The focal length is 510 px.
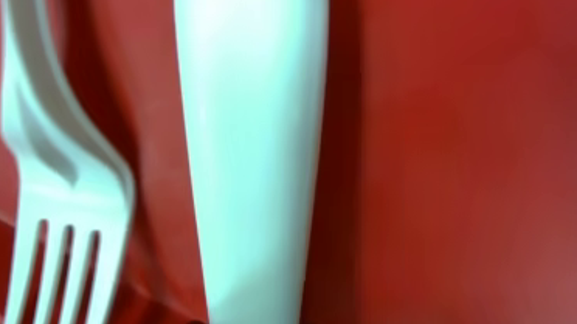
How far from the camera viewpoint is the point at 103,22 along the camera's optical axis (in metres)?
0.085

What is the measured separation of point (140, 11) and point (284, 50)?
1.21 inches

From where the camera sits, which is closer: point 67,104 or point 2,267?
point 67,104

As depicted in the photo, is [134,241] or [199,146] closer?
[199,146]

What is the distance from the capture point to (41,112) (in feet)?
0.268

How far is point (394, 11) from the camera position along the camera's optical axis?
0.073 metres

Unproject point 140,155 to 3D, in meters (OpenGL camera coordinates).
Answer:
(-0.028, 0.001, -0.094)

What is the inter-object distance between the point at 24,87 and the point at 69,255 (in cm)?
4.0

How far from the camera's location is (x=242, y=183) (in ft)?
0.241

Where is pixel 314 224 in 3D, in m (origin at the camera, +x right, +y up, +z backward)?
(0.004, -0.011, -0.092)

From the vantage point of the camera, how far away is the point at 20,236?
4.03 inches

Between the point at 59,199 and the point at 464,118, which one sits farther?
the point at 59,199

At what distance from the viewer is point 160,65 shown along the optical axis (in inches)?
3.38

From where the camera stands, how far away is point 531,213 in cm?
8.1

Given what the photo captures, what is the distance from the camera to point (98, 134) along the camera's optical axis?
3.49 inches

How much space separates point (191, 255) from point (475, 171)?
5.6 centimetres

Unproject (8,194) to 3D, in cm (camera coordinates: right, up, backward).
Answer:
(-6.3, -0.7, -10.8)

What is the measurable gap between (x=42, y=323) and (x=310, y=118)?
73mm

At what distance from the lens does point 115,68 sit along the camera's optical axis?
3.46 inches

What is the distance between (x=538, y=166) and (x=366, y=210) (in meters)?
0.027
